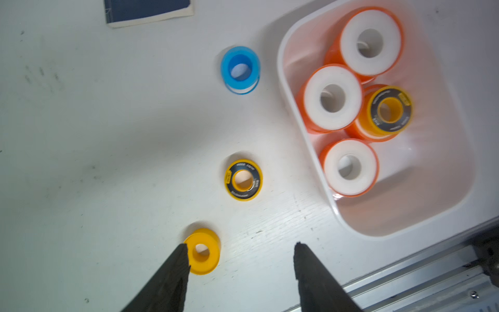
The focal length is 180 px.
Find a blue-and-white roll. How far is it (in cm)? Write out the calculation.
Location: (240, 67)
Edges: (221, 70), (260, 70)
Size in the image = 260 - 221 = 39 px
Real size: about 5.3 cm
Distance = focal length * real size / size in the image = 180 * 5.3 / 39 = 24.5 cm
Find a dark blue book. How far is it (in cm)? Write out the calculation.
Location: (125, 12)
Edges: (105, 13), (193, 13)
Size in the image = 193 - 105 = 88 px
Real size: about 12.8 cm
Distance = focal length * real size / size in the image = 180 * 12.8 / 88 = 26.2 cm
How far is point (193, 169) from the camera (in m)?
0.262
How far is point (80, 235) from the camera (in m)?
0.270
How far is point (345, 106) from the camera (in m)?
0.203
